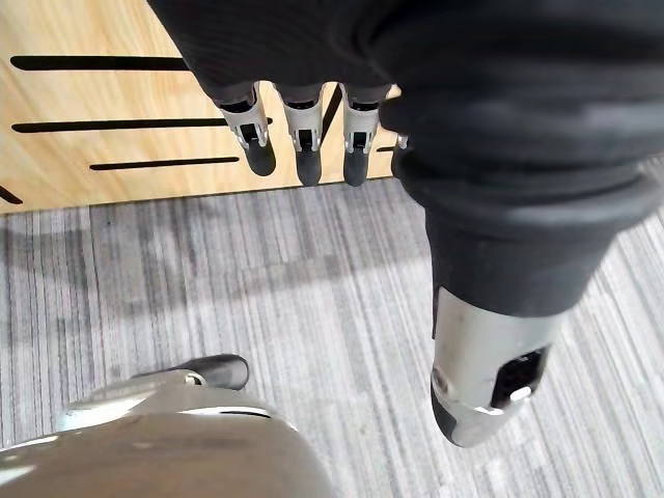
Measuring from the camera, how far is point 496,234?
0.199 ft

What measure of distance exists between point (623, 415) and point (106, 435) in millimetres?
1055

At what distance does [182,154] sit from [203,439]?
41.1 cm

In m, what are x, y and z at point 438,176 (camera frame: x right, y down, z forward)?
(0.020, -0.016, 0.063)

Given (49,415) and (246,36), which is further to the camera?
(49,415)

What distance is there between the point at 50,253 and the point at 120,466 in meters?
0.58

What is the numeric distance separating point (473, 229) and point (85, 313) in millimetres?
669

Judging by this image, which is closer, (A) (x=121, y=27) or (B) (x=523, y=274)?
(B) (x=523, y=274)

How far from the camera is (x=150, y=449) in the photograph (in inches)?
5.96

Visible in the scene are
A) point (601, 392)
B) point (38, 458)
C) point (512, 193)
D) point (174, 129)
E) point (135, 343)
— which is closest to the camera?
point (512, 193)

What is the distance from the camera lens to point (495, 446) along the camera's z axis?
647mm

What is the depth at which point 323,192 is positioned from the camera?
0.72 metres

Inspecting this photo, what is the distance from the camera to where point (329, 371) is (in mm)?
605

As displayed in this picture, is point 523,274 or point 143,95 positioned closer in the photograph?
point 523,274

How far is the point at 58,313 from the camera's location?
52.6 centimetres

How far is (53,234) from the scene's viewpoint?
1.812 feet

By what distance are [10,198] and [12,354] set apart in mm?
250

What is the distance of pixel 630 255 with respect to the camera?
91.7 centimetres

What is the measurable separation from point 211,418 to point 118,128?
357 mm

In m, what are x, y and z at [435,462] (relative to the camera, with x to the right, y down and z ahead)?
(0.186, 0.400, 0.612)

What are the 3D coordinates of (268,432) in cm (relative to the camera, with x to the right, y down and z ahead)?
(-4.2, 10.3, 18.5)

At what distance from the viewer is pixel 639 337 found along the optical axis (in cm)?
84.0

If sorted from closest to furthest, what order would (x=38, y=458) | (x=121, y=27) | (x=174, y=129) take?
1. (x=38, y=458)
2. (x=121, y=27)
3. (x=174, y=129)
